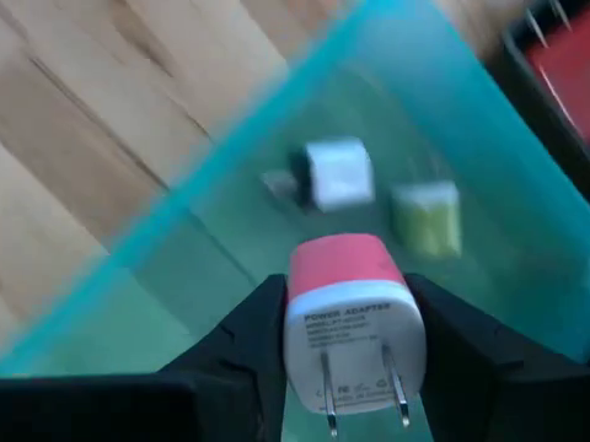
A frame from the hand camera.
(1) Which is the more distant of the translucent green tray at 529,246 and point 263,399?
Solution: The translucent green tray at 529,246, I'd say.
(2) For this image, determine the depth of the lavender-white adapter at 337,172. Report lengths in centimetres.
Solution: It's 18.9 cm away.
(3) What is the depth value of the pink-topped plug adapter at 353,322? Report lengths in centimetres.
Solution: Approximately 7.9 cm.
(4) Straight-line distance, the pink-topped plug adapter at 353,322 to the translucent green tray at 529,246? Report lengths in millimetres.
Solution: I'd say 204 mm.
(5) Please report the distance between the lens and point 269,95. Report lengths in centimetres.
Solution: It's 21.0 cm away.
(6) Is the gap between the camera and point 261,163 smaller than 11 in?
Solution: Yes
